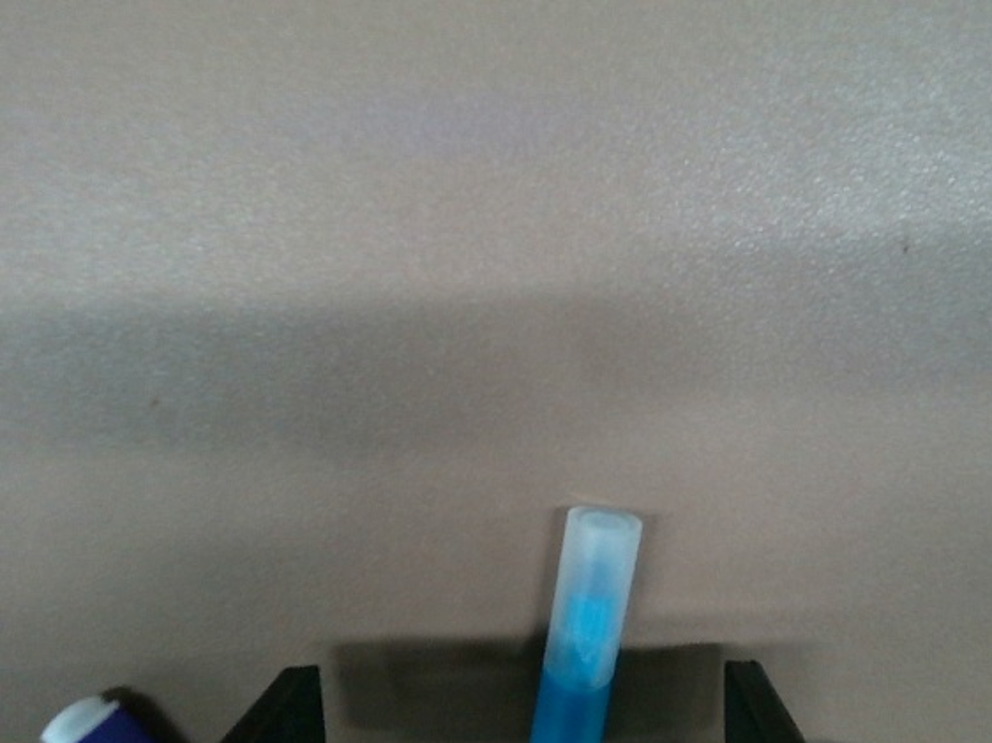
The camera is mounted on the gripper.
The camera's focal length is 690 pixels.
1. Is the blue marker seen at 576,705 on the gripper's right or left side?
right
